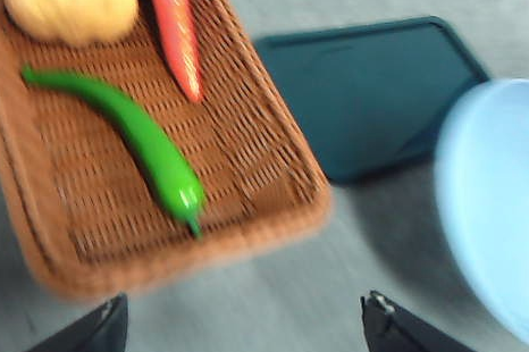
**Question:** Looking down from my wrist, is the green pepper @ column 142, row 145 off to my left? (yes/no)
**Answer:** Yes.

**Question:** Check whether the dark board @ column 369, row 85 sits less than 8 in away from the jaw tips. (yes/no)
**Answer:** No.

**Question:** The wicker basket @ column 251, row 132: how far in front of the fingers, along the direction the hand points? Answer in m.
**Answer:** 0.266 m.

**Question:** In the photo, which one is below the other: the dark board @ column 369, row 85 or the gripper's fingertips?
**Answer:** The gripper's fingertips.

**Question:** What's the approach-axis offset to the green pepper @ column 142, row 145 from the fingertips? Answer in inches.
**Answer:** 8.9 in.

